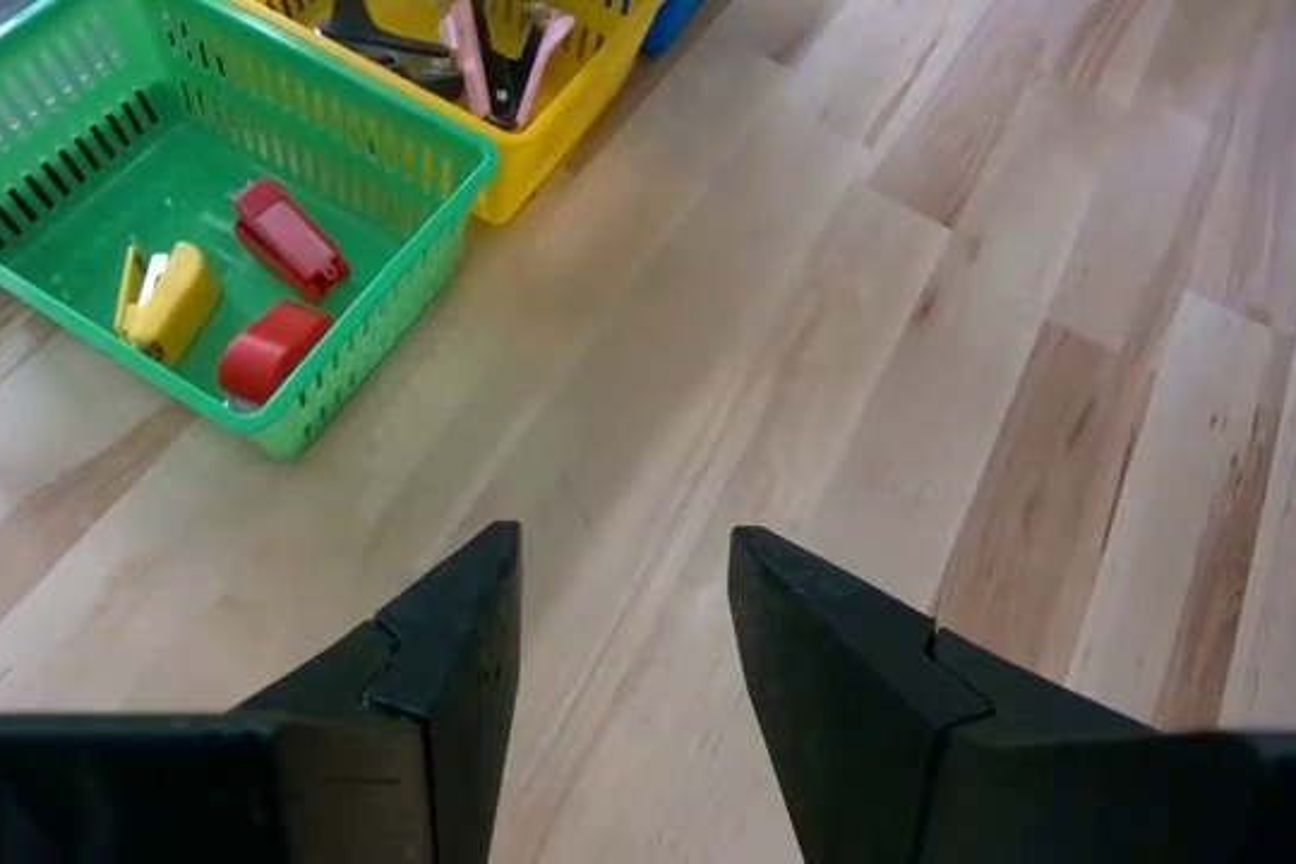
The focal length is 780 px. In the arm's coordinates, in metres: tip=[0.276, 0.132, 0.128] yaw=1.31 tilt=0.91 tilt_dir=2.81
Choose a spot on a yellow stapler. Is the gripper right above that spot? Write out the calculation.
Yellow stapler: at (166, 291)
Where the gripper would land: (558, 743)
Gap right in the picture: about -0.125 m
Gap up in the picture: about 0.124 m
Picture right, in the arm's axes = (cos(yaw), sin(yaw)) = (cos(1.31), sin(1.31)) = (0.258, 0.966)
Picture up, in the arm's axes = (-sin(yaw), cos(yaw)) = (-0.966, 0.258)
Move = gap right * picture right + gap up * picture up = -0.125 * (0.258, 0.966) + 0.124 * (-0.966, 0.258) = (-0.152, -0.089) m
Target = tip + move = (0.276, 0.132) + (-0.152, -0.089) = (0.124, 0.043) m
Distance to move = sqrt((-0.152)^2 + (-0.089)^2) = 0.176 m
Lined up (within 0.02 m)? 0.176 >= 0.02, so no
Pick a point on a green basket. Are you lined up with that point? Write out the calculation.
Green basket: at (82, 135)
Where the gripper would land: (558, 743)
Gap right in the picture: about -0.167 m
Gap up in the picture: about 0.185 m
Picture right, in the arm's axes = (cos(yaw), sin(yaw)) = (cos(1.31), sin(1.31)) = (0.258, 0.966)
Picture up, in the arm's axes = (-sin(yaw), cos(yaw)) = (-0.966, 0.258)
Move = gap right * picture right + gap up * picture up = -0.167 * (0.258, 0.966) + 0.185 * (-0.966, 0.258) = (-0.222, -0.114) m
Target = tip + move = (0.276, 0.132) + (-0.222, -0.114) = (0.054, 0.018) m
Distance to move = sqrt((-0.222)^2 + (-0.114)^2) = 0.250 m
Lined up (within 0.02 m)? 0.250 >= 0.02, so no
